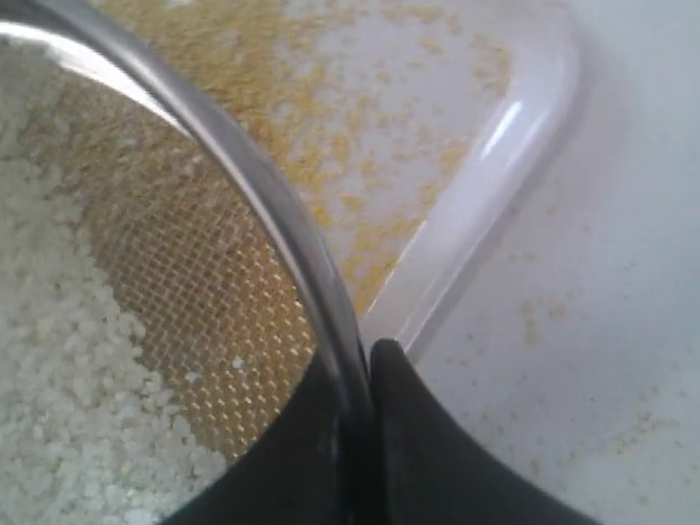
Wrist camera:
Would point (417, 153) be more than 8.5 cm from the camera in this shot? yes
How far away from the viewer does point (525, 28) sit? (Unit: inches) 6.0 in
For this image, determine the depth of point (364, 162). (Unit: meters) 0.169 m
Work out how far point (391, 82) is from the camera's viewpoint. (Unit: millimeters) 162 mm
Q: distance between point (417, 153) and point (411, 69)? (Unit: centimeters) 2.5 cm
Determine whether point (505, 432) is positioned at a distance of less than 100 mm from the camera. no
